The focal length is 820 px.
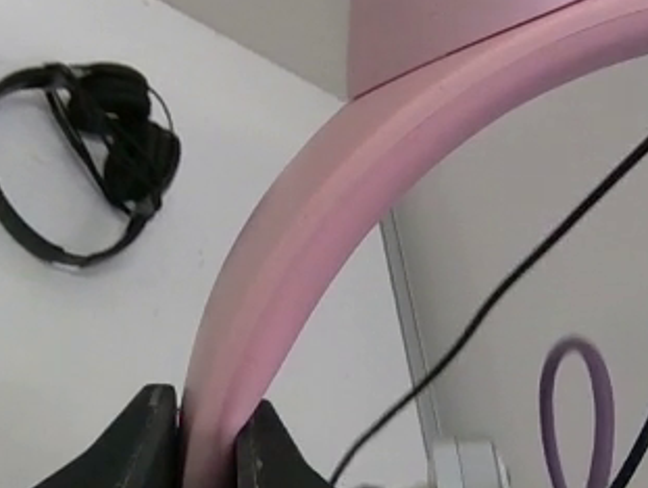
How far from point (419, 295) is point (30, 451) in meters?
0.618

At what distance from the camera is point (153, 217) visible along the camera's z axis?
698 millimetres

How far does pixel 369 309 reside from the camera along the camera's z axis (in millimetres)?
892

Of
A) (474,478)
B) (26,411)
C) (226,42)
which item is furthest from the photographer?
(226,42)

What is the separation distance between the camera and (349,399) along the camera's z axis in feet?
2.623

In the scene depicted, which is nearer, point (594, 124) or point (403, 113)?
point (403, 113)

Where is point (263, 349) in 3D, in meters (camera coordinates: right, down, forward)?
(-0.009, 0.015, 0.115)

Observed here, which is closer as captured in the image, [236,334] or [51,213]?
[236,334]

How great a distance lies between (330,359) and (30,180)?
34.0 cm

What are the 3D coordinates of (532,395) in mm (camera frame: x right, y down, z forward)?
(225, 165, 906)

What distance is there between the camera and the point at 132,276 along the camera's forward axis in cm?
65.1

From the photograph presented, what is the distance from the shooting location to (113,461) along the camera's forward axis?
10.3 cm

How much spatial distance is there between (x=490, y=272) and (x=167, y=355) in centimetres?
46.8

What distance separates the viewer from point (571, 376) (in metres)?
0.881

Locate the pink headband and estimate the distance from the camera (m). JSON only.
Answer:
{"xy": [290, 290], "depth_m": 0.113}

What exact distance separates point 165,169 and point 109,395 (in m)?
0.184

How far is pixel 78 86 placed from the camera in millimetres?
623

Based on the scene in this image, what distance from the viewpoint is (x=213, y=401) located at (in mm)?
116
